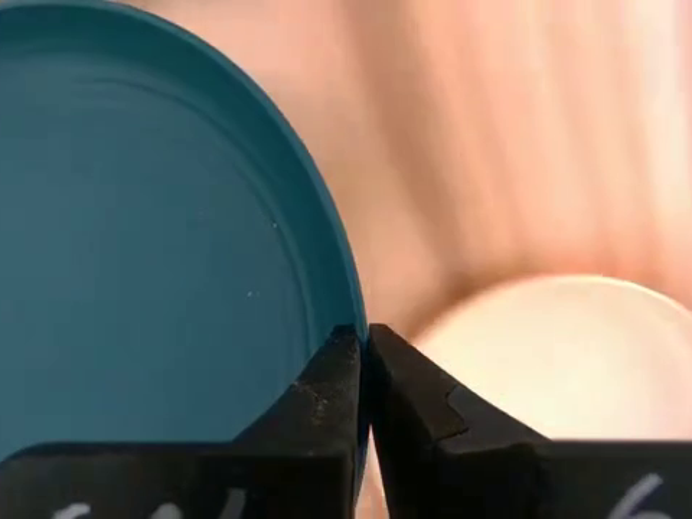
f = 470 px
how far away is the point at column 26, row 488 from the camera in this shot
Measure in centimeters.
It's about 3.5cm away.
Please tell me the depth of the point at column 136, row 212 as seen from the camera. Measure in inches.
About 5.3in.
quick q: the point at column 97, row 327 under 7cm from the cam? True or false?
False.
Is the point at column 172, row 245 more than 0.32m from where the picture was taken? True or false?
False.
